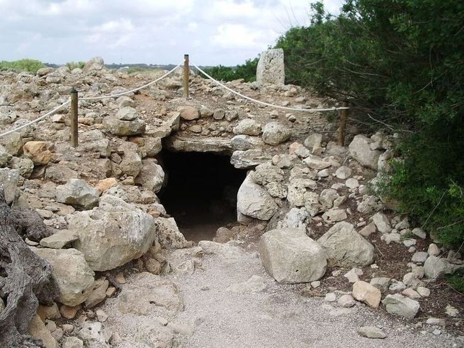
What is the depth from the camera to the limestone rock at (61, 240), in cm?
452.2
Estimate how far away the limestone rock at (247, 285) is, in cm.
425.0
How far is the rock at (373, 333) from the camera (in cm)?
337.6
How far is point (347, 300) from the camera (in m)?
3.979
